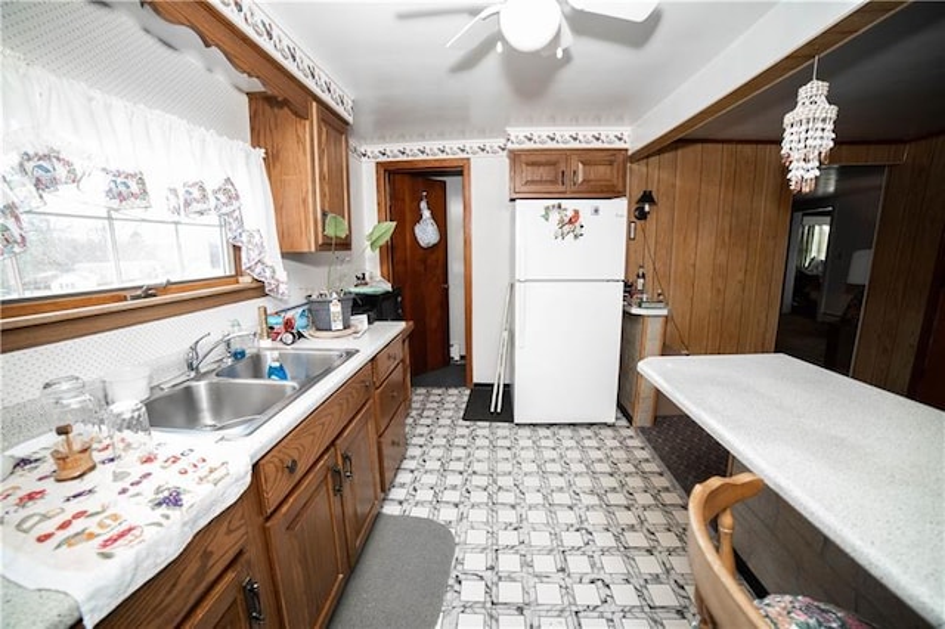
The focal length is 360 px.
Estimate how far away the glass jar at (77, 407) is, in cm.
88.6
